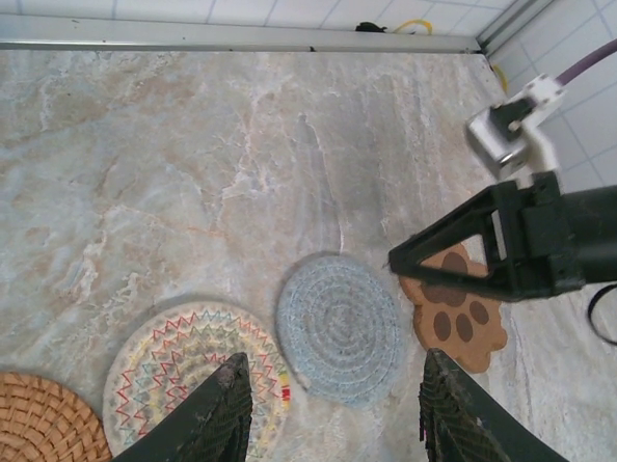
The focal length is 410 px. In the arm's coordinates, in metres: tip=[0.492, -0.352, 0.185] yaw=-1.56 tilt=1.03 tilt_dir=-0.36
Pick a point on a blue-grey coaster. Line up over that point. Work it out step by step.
Blue-grey coaster: pixel (341, 329)
Going straight down, the gripper lands at: (178, 404)
Gap right in the image ~ 0.105 m
Gap up in the image ~ 0.052 m
Image right, in the arm's axes = (cos(yaw), sin(yaw)) = (cos(-1.56), sin(-1.56)) = (0.011, -1.000)
Image up, in the arm's axes = (-sin(yaw), cos(yaw)) = (1.000, 0.011)
Move = gap right * image right + gap up * image up = 0.105 * (0.011, -1.000) + 0.052 * (1.000, 0.011) = (0.053, -0.104) m
Target = tip + move = (0.492, -0.352) + (0.053, -0.104) = (0.545, -0.456) m
Length of the move = sqrt(0.053**2 + (-0.104)**2) = 0.117 m
Already lined up (within 0.02 m)? 0.117 >= 0.02, so no
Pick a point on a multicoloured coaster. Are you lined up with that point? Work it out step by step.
Multicoloured coaster: pixel (192, 360)
Going straight down, the gripper lands at: (178, 404)
Gap right in the image ~ 0.003 m
Gap up in the image ~ 0.024 m
Image right, in the arm's axes = (cos(yaw), sin(yaw)) = (cos(-1.56), sin(-1.56)) = (0.011, -1.000)
Image up, in the arm's axes = (-sin(yaw), cos(yaw)) = (1.000, 0.011)
Move = gap right * image right + gap up * image up = 0.003 * (0.011, -1.000) + 0.024 * (1.000, 0.011) = (0.024, -0.003) m
Target = tip + move = (0.492, -0.352) + (0.024, -0.003) = (0.516, -0.355) m
Length of the move = sqrt(0.024**2 + (-0.003)**2) = 0.024 m
Lined up (within 0.02 m)? 0.024 >= 0.02, so no
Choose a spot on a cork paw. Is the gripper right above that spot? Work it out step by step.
Cork paw: pixel (457, 314)
Going straight down, the gripper lands at: (178, 404)
Gap right in the image ~ 0.223 m
Gap up in the image ~ 0.078 m
Image right, in the arm's axes = (cos(yaw), sin(yaw)) = (cos(-1.56), sin(-1.56)) = (0.011, -1.000)
Image up, in the arm's axes = (-sin(yaw), cos(yaw)) = (1.000, 0.011)
Move = gap right * image right + gap up * image up = 0.223 * (0.011, -1.000) + 0.078 * (1.000, 0.011) = (0.080, -0.222) m
Target = tip + move = (0.492, -0.352) + (0.080, -0.222) = (0.572, -0.574) m
Length of the move = sqrt(0.080**2 + (-0.222)**2) = 0.236 m
Lined up (within 0.02 m)? 0.236 >= 0.02, so no
